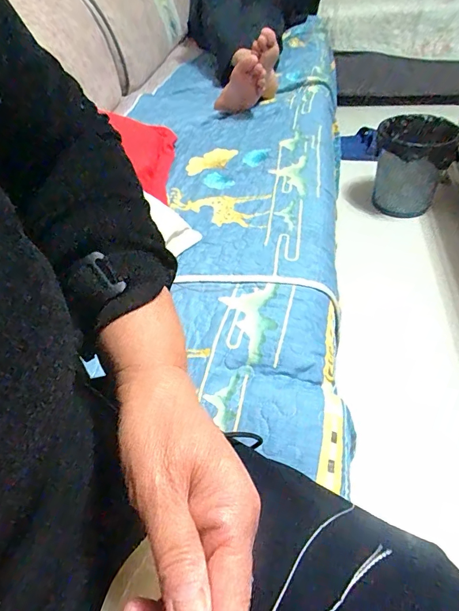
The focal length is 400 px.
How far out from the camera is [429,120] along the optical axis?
131.1 cm

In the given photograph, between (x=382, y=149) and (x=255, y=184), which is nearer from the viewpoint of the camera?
(x=255, y=184)

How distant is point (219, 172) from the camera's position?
2.677 feet

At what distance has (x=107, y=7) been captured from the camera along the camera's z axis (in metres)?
1.120

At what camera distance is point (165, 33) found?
145.1 centimetres

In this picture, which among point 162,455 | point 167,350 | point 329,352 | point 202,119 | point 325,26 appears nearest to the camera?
point 162,455

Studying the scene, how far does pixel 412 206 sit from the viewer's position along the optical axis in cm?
132.2

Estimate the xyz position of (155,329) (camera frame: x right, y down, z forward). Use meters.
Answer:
(-0.044, 0.014, 0.236)

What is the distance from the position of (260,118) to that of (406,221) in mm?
663

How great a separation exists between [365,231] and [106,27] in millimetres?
1001

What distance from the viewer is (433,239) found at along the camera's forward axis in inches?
48.80

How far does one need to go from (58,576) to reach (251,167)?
75.5 cm

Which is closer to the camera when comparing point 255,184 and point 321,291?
point 321,291

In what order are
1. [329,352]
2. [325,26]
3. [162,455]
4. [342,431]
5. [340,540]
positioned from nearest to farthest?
1. [162,455]
2. [340,540]
3. [342,431]
4. [329,352]
5. [325,26]

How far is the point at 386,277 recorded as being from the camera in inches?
49.95

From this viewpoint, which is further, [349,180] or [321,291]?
[349,180]

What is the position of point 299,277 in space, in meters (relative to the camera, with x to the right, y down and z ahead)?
(0.103, -0.042, 0.589)

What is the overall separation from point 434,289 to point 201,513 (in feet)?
3.976

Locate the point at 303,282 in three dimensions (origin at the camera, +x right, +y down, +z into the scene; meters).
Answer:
(0.109, -0.033, 0.584)

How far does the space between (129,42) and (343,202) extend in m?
0.850

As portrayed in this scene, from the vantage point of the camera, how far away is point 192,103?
1089 millimetres

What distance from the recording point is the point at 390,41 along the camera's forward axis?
1716 millimetres

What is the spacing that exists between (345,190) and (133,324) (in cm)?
155.1
